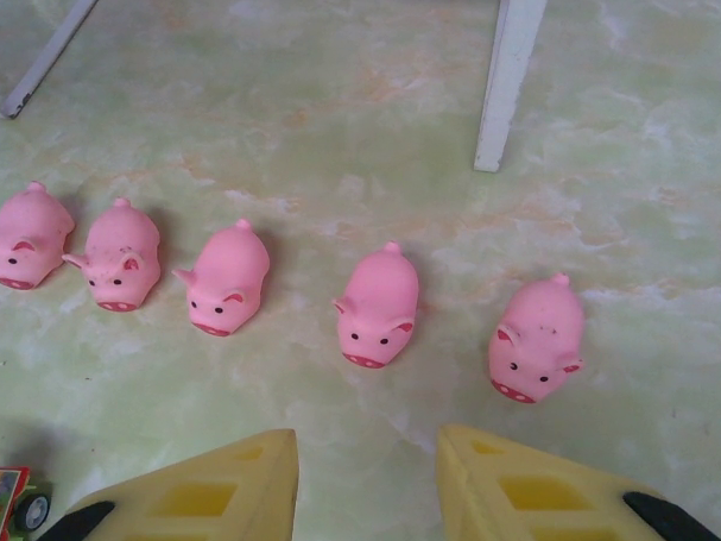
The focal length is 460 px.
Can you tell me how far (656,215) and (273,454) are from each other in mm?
216

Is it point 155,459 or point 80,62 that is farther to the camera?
point 80,62

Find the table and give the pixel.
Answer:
(333,137)

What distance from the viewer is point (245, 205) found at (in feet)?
0.77

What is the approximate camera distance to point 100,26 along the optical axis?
30.5 centimetres

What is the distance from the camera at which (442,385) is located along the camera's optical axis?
0.623 feet

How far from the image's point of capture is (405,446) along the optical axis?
181mm

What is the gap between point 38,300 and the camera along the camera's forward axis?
0.722 feet

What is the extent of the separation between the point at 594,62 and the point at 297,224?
0.629 feet

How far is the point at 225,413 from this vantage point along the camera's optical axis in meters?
0.19

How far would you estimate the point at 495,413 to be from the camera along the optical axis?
0.18m

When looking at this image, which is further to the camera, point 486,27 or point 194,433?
point 486,27

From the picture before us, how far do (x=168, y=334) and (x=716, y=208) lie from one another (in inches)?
10.26

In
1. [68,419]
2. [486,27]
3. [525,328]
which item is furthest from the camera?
[486,27]

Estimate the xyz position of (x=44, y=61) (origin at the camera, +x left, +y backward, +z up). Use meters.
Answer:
(0.202, -0.291, 0.134)

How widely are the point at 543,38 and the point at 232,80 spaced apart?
0.610 feet

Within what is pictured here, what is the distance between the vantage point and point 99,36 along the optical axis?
0.986 feet

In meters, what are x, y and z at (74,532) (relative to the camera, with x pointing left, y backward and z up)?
(0.035, -0.055, -0.032)
